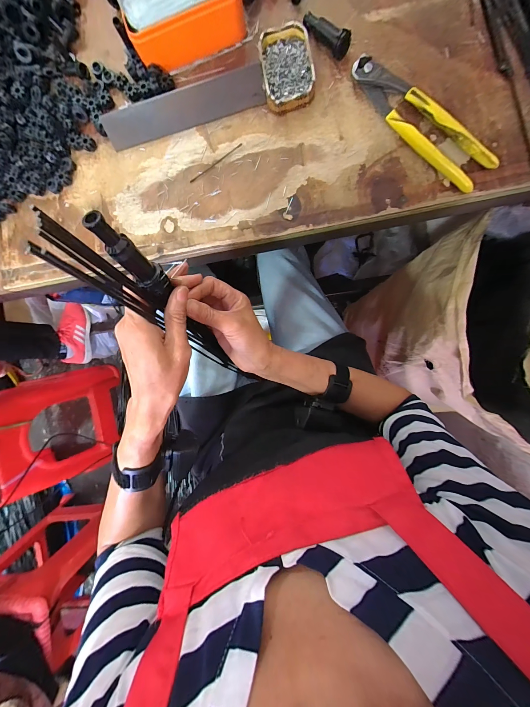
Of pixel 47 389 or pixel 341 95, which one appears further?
pixel 47 389

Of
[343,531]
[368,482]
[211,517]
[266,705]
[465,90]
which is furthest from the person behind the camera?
[465,90]

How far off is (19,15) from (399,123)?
0.528 meters

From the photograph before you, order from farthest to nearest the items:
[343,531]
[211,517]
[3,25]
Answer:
[3,25]
[211,517]
[343,531]

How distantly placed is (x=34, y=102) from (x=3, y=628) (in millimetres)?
1188

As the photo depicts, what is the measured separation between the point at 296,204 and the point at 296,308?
225mm

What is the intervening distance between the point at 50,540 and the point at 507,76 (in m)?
1.869

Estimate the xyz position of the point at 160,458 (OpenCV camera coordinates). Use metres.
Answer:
(-0.121, 0.121, 0.304)

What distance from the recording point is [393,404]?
375 mm

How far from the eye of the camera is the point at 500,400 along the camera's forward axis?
594mm

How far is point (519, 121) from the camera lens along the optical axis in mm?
305

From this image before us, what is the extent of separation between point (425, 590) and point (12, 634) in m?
1.125

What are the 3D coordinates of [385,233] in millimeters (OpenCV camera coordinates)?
(506, -506, 1107)

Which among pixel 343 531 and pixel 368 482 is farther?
pixel 368 482

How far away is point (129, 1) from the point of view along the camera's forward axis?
310mm

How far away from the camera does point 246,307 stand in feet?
1.024

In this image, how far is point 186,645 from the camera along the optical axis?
17.6 cm

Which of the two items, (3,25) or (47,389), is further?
(47,389)

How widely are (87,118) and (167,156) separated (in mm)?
128

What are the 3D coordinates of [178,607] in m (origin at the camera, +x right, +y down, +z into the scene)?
(-0.066, 0.192, 0.199)

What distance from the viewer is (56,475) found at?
85.6 cm

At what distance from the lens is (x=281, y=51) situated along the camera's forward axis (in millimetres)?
329

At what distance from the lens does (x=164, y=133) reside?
0.364 meters
